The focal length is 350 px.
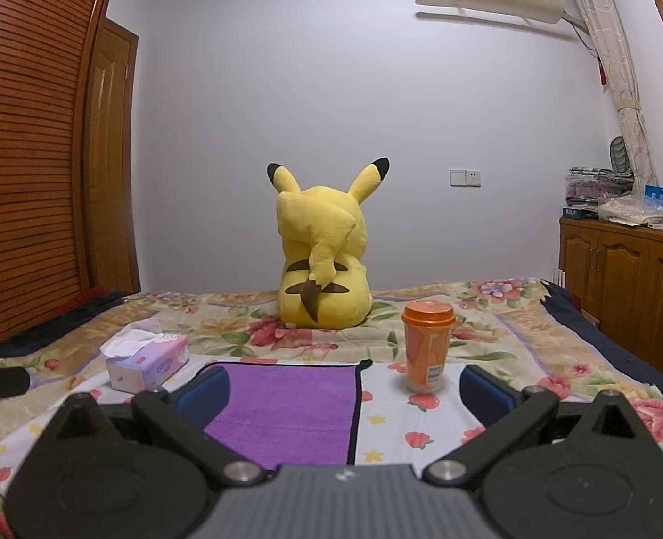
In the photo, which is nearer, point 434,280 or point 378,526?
point 378,526

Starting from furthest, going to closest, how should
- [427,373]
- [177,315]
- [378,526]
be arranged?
[177,315] → [427,373] → [378,526]

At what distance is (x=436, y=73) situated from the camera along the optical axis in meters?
1.61

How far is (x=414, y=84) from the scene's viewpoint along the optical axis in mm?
1640

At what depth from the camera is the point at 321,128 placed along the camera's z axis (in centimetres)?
174.0

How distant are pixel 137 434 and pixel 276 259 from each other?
1.83 m

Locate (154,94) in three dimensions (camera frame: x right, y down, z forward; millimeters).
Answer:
(-1116, -1107, 1787)

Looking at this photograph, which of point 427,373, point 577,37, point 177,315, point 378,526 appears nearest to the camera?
point 378,526

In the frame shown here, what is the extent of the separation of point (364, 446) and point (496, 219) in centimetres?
165.2

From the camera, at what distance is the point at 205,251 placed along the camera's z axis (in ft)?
6.32

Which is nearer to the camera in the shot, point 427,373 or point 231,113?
point 427,373

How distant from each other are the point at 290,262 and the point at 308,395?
45.2 cm

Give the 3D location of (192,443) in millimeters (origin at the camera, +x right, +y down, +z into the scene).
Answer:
(-30, 36, 62)

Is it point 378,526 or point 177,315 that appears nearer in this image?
point 378,526

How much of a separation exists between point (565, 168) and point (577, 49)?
83.8 centimetres

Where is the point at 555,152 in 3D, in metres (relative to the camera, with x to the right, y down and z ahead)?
(1.239, -0.675, 1.586)

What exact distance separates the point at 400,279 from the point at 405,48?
1288mm

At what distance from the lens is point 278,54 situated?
1.68m

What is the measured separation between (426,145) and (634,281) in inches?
47.67

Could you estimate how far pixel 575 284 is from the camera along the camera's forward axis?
59.55 inches

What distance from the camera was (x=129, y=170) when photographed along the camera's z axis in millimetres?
1846

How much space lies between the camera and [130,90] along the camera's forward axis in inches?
68.56

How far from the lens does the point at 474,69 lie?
1.58 meters
